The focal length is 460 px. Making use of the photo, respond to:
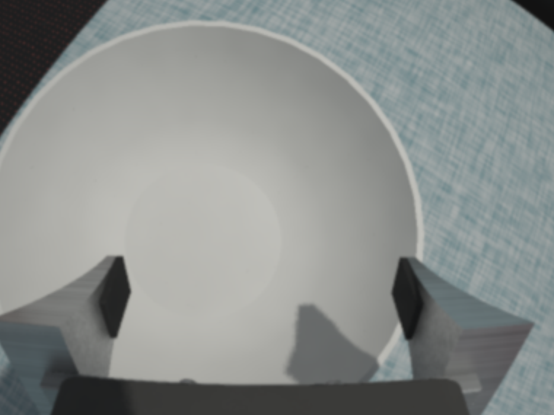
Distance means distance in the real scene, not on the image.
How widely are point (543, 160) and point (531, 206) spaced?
37 mm

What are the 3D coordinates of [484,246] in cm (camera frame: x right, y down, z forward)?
(12.4, 2.3, 25.3)

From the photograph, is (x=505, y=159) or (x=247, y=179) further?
(x=505, y=159)

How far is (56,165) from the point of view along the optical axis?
19.3 centimetres

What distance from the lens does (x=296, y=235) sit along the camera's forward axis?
9.04 inches

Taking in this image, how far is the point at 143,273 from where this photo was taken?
8.42 inches

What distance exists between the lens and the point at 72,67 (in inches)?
7.08

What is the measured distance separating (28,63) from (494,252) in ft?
3.648

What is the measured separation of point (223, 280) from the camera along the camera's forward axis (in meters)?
0.220

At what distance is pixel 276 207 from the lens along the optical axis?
23.3cm

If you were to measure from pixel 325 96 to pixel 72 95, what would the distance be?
11.8 centimetres

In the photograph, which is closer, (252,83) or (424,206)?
(252,83)

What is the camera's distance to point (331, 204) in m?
0.224

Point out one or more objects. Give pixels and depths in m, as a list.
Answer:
- bowl (212, 206): 0.228 m

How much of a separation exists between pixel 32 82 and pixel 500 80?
1035 mm

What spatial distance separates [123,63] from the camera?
0.196 metres

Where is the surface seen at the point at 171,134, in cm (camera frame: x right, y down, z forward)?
(-5.4, -3.7, 22.7)
